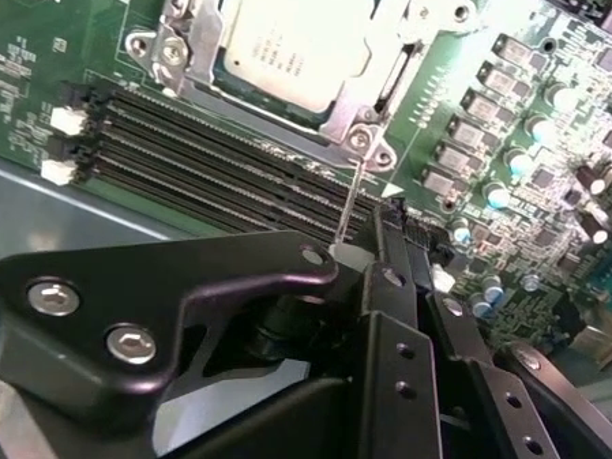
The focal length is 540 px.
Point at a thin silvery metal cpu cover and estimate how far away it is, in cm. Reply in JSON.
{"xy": [196, 8], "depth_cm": 17.2}
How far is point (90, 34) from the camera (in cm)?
18.2
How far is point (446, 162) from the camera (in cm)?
19.8
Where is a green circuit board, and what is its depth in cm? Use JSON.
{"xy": [41, 49], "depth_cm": 18.5}
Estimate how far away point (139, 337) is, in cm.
7.2
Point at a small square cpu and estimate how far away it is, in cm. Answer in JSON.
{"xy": [292, 32], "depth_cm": 17.4}
